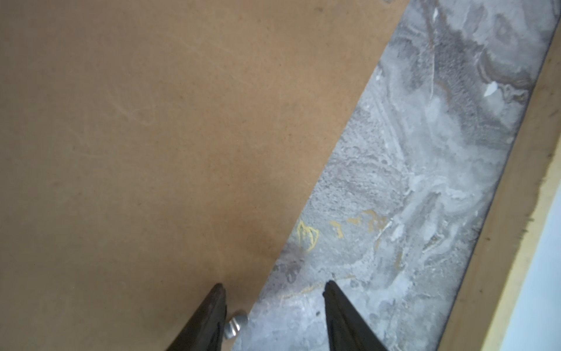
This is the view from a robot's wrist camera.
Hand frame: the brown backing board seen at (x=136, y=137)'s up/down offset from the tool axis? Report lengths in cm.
up 6.4 centimeters
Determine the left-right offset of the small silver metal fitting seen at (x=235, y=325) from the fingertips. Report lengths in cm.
left 2.0 centimeters
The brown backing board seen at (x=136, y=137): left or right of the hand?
left
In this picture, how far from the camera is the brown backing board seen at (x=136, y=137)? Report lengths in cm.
roughly 8.8 centimeters
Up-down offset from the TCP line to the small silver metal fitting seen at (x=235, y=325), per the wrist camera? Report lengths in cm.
down 2.2 centimeters
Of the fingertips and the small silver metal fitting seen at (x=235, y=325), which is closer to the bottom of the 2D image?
the small silver metal fitting seen at (x=235, y=325)
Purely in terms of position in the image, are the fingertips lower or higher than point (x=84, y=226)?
lower
